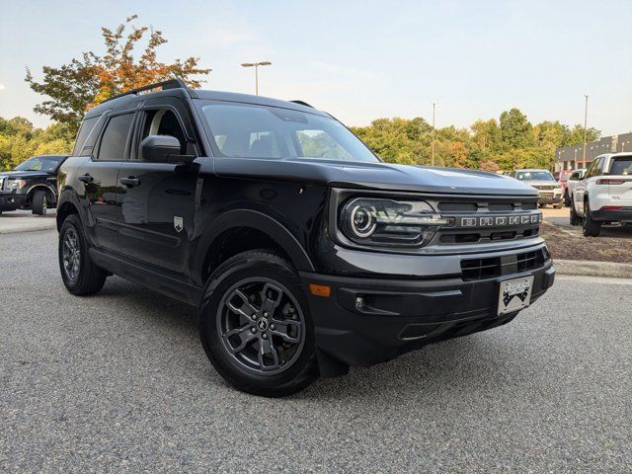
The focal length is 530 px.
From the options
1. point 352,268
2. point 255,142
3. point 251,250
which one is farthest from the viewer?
point 255,142

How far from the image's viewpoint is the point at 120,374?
3236mm

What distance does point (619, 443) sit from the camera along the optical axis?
2486mm

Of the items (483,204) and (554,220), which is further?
(554,220)

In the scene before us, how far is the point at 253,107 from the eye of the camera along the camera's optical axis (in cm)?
402

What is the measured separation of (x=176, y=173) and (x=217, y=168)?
473mm

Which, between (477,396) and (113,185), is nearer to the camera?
(477,396)

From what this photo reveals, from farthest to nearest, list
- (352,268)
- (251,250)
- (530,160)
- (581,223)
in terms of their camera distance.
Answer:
(530,160), (581,223), (251,250), (352,268)

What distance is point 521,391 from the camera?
10.2ft

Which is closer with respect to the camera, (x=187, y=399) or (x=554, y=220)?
(x=187, y=399)

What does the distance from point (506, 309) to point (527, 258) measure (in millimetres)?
417

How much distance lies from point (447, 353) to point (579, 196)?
390 inches

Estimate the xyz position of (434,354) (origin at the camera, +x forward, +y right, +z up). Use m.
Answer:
(3.73, 0.83, -0.82)

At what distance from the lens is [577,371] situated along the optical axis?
3459 mm

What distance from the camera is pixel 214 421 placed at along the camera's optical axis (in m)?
2.65

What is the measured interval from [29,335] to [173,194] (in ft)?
5.44

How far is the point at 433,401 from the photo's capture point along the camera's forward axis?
9.64 feet

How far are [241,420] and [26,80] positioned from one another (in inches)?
1001

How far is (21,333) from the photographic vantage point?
406cm

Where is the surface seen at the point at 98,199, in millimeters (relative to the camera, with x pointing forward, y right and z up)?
(4641, -1894, 322)

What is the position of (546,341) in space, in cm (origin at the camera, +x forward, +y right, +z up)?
(410, 177, -80)

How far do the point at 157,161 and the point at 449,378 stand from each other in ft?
7.51

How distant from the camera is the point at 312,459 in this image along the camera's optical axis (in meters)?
2.30
